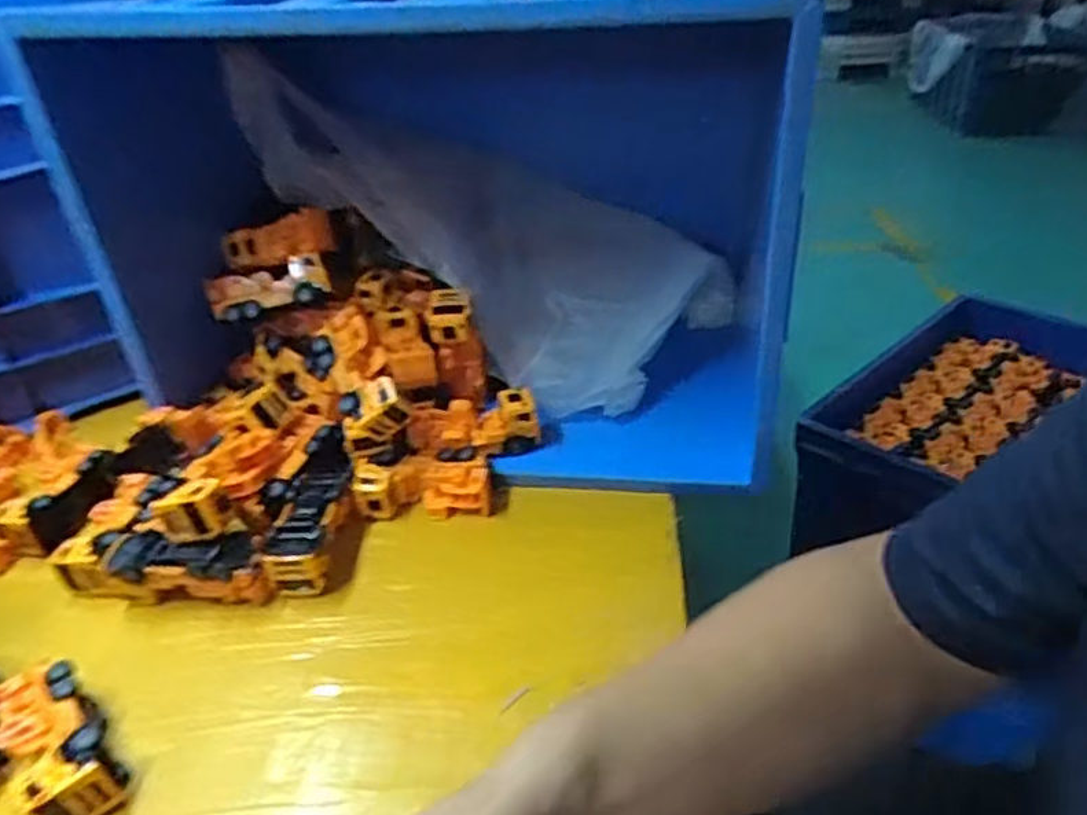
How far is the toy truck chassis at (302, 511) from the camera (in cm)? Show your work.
Edges: (335, 424), (285, 595)
True size ≈ 13.3 cm
Apparent size = √((335 − 285)² + (595 − 424)²) = 178 px
Focal length ≈ 800 px
Distance = focal length × true size / apparent size = 800 × 13.3 / 178 = 59.8 cm
